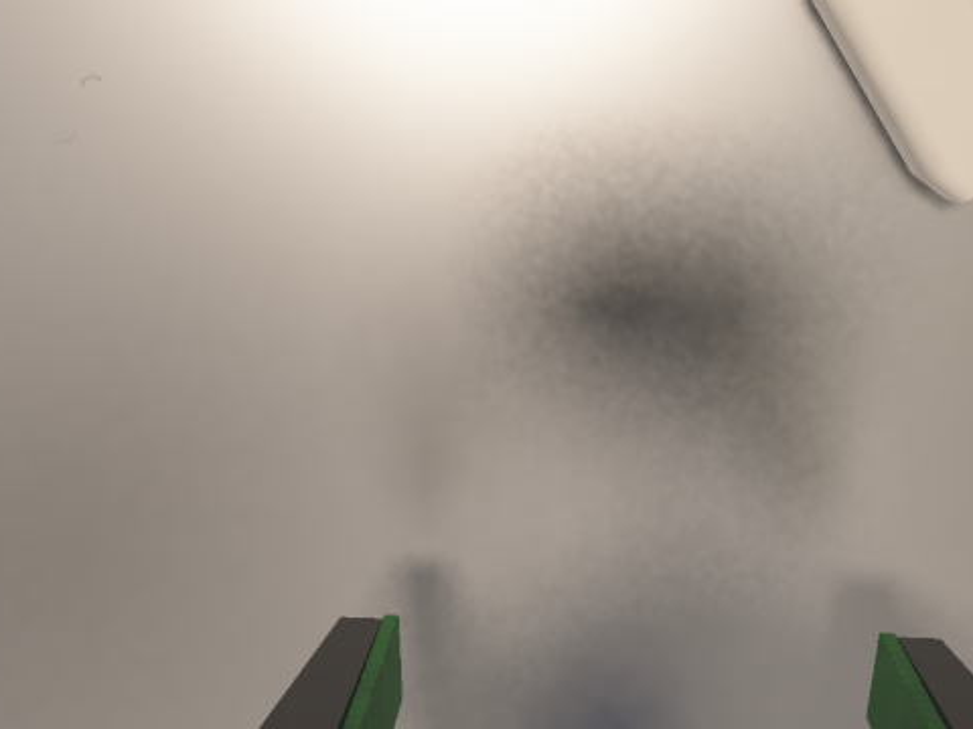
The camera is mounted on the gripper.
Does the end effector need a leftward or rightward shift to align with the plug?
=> right
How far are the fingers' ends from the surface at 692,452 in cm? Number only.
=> 3.8
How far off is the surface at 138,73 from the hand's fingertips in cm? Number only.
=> 11.8
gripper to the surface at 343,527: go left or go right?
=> left
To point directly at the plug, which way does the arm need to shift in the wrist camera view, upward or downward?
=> up
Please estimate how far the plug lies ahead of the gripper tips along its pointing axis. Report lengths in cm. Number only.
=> 1.6
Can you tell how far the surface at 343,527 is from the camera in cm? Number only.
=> 16.0
